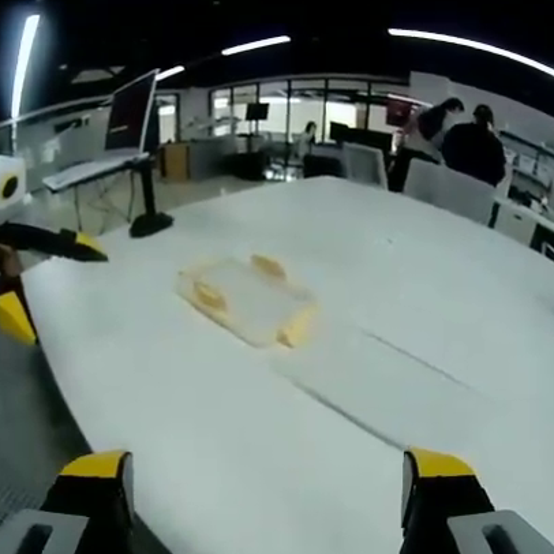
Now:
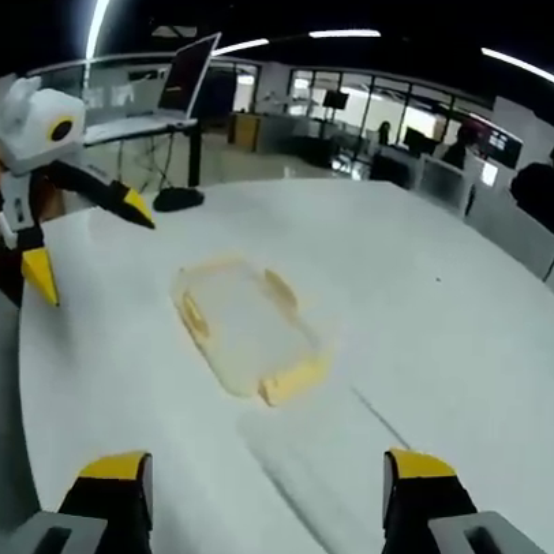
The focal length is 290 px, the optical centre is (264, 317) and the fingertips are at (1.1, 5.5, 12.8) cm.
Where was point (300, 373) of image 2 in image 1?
[307, 318]
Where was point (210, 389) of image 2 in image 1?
[236, 347]
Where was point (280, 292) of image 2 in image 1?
[268, 270]
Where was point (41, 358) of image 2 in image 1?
[77, 364]
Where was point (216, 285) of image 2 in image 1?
[214, 278]
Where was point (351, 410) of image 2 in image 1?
[355, 338]
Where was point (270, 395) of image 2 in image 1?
[290, 338]
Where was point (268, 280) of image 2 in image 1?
[255, 264]
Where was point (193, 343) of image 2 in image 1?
[209, 320]
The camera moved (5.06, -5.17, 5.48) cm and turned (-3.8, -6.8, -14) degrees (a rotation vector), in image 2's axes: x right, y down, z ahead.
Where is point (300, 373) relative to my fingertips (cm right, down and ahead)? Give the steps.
Match in image 1: (307, 318)
Lens distortion: small
Corrected for the turn = (307, 318) rotated by (3.8, 6.8, 14) degrees = (343, 314)
Shift in y = 314 − 373 = -59 px
Pixels from centre = 314 − 317 = -3 px
Depth = (focal length × move down − pixels from centre × move ahead) ÷ shift = (290 × (-5.17) − (-3) × 5.48) ÷ (-59) = (-1499.3 − (-16.44)) ÷ (-59) = -1482.86 ÷ (-59) = 25.1 cm
Right of the camera = (x − centre x) × depth ÷ focal length = (300 − 264) × 25.1 ÷ 290 = 3.1 cm
Down from the camera = (y − centre y) × depth ÷ focal length = (373 − 317) × 25.1 ÷ 290 = 4.8 cm
From the fingertips = (right, down, depth) − fingertips = (3.1, 4.8, 25.1) − (1.1, 5.5, 12.8) = (2.0, -0.7, 12.3) cm
Between the fingers? no
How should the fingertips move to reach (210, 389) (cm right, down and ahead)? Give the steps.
Match in image 1: (236, 347)
Lens distortion: small
Corrected for the turn = (236, 347) rotated by (3.8, 6.8, 14) degrees = (266, 324)
Shift in y = 324 − 389 = -65 px
Pixels from centre = 324 − 317 = 7 px
Depth = (focal length × move down − pixels from centre × move ahead) ÷ shift = (290 × (-5.17) − 7 × 5.48) ÷ (-65) = (-1499.3 − 38.36) ÷ (-65) = -1537.66 ÷ (-65) = 23.7 cm
Right of the camera ≈ -4.6 cm
Down from the camera ≈ 6.1 cm
From the fingertips = (right, down, depth) − fingertips = (-4.6, 6.1, 23.7) − (1.1, 5.5, 12.8) = (-5.7, 0.6, 10.9) cm
Between the fingers? no
